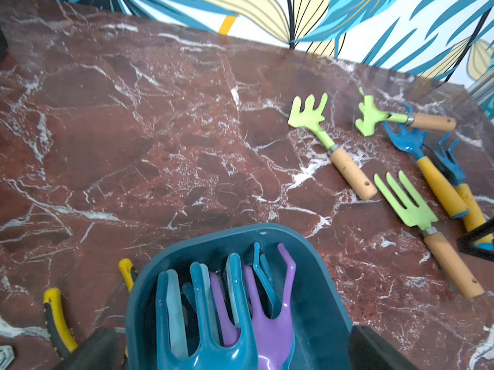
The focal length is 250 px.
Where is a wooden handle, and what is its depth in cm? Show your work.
Location: (341, 159)
Edge pixels: (334, 151), (371, 197)
Size in the image = sqrt((371 - 334)^2 + (197 - 151)^2) = 59 px
Actual size ≈ 8.0 cm
Depth = focal length * actual size / size in the image = 250 * 8.0 / 59 = 33.9 cm
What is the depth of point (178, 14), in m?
0.44
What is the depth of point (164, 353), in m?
0.17
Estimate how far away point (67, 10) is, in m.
0.40
